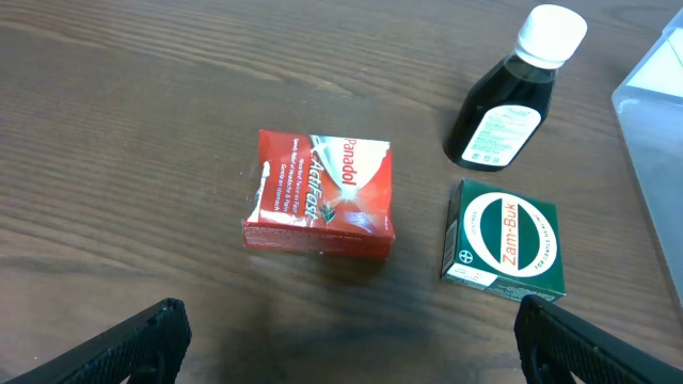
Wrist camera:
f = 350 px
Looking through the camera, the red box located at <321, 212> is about 192 mm away.
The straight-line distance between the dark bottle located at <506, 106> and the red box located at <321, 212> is 129 mm.
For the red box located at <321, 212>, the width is 76 mm.
